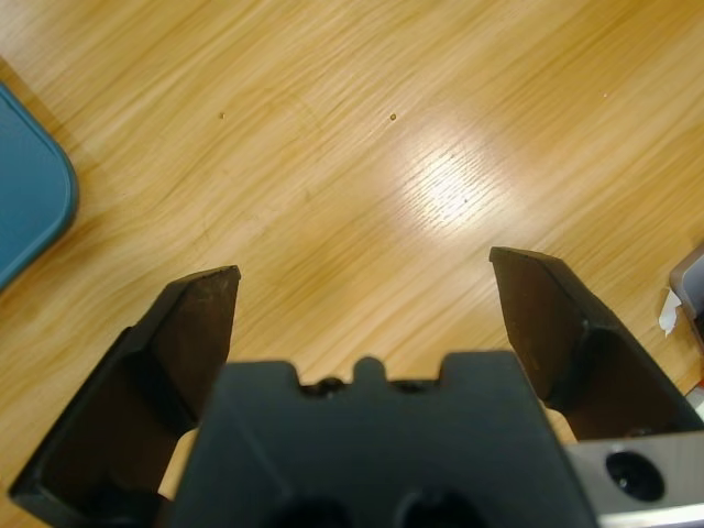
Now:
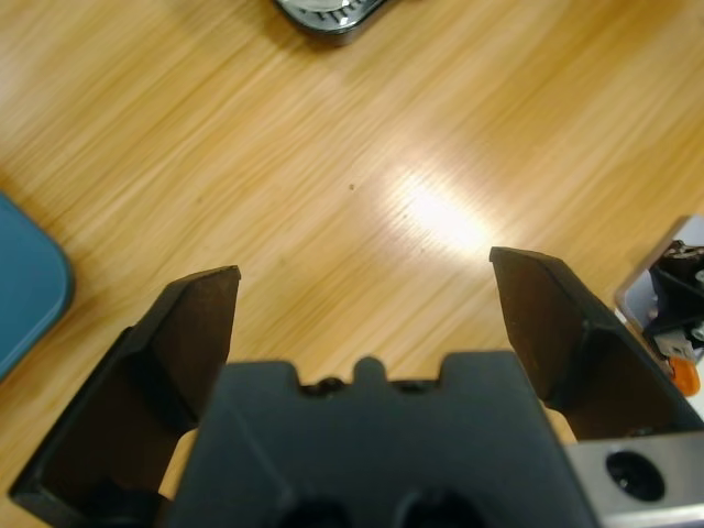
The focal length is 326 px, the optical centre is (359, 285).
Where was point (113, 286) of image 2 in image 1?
[121, 205]
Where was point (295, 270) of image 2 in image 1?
[321, 208]
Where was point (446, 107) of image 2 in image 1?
[509, 34]
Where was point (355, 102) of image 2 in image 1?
[407, 17]
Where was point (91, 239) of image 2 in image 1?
[100, 148]
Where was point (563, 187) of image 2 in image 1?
[630, 145]
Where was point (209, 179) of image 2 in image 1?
[233, 92]
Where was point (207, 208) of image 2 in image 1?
[228, 126]
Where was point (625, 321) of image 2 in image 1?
[678, 305]
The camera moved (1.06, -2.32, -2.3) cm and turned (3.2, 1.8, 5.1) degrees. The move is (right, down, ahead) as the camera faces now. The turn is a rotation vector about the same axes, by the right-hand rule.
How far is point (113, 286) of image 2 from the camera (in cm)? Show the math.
In image 1: (121, 205)
Lens distortion: small
Without the rotation = (121, 205) rotated by (-3.2, -1.8, -5.1) degrees = (102, 244)
Shift in y = 244 - 286 = -42 px
Pixels from centre = 244 - 285 = -41 px
Depth = (focal length * move down - pixels from centre * move ahead) / shift = (326 * (-2.32) - (-41) * (-2.3)) / (-42) = (-756.32 - 94.3) / (-42) = -850.62 / (-42) = 20.3 cm
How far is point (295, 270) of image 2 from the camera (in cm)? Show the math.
In image 1: (321, 208)
Lens distortion: small
Without the rotation = (321, 208) rotated by (-3.2, -1.8, -5.1) degrees = (305, 231)
Shift in y = 231 - 270 = -39 px
Pixels from centre = 231 - 285 = -54 px
Depth = (focal length * move down - pixels from centre * move ahead) / shift = (326 * (-2.32) - (-54) * (-2.3)) / (-39) = (-756.32 - 124.2) / (-39) = -880.52 / (-39) = 22.6 cm
